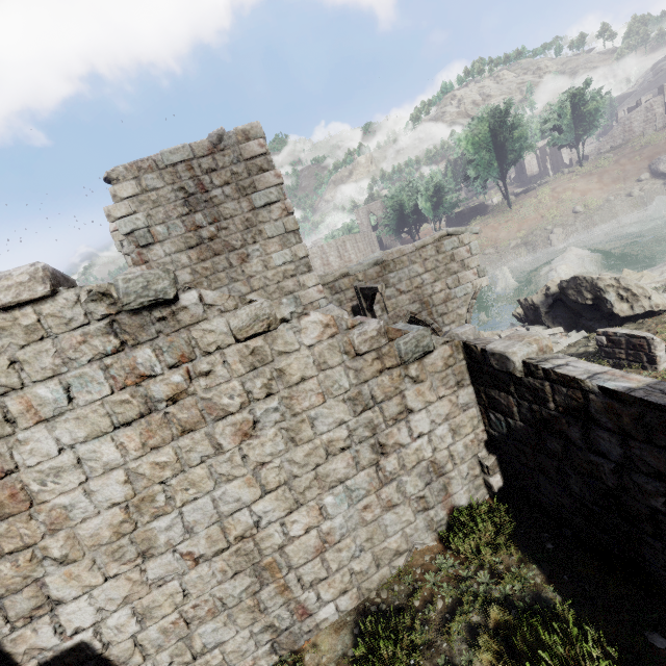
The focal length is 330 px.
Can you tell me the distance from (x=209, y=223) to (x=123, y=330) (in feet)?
18.2

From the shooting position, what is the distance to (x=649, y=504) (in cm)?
402

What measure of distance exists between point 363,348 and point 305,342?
987 mm

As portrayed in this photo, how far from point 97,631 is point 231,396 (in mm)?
3633

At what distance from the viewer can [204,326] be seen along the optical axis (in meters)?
4.74

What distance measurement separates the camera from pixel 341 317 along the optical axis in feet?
17.8

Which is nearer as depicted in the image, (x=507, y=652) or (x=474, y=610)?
(x=507, y=652)

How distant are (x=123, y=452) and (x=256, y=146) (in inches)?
316

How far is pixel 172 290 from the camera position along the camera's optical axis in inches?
177

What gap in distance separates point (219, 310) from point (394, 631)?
5677 millimetres

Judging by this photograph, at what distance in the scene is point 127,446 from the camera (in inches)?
179

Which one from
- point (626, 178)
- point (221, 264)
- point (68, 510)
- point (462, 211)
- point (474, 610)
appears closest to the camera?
point (68, 510)

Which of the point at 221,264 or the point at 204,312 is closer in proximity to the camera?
the point at 204,312

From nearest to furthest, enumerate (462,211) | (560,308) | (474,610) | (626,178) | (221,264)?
(474,610)
(221,264)
(560,308)
(626,178)
(462,211)

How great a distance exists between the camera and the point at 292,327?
5164mm

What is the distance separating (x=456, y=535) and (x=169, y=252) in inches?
371

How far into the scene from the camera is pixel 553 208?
127 ft

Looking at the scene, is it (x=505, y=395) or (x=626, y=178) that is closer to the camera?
(x=505, y=395)

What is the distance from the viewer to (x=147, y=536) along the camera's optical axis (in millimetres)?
4699

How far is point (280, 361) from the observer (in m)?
5.13

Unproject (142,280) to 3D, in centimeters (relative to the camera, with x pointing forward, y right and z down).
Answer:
(438, -251, -69)

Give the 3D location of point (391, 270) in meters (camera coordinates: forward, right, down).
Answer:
(11.37, 2.01, -2.15)

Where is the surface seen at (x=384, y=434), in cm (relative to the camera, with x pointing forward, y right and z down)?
(582, 90, 177)
